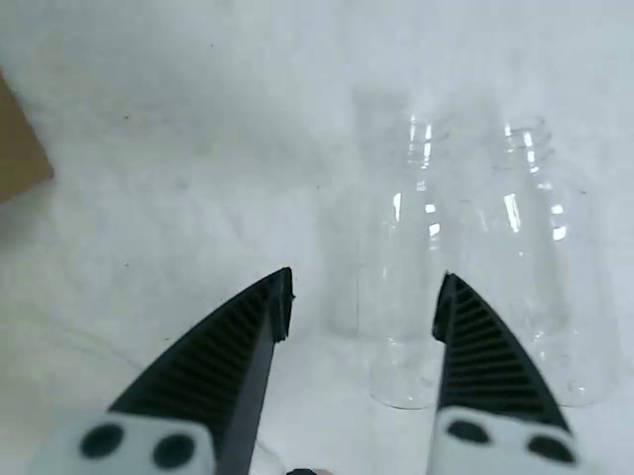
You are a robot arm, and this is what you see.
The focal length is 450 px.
pixel 156,410 distance to camera	0.08 m
camera-nearest of pixel 354,192 and pixel 253,362	pixel 253,362
pixel 250,24 depth	0.15 m
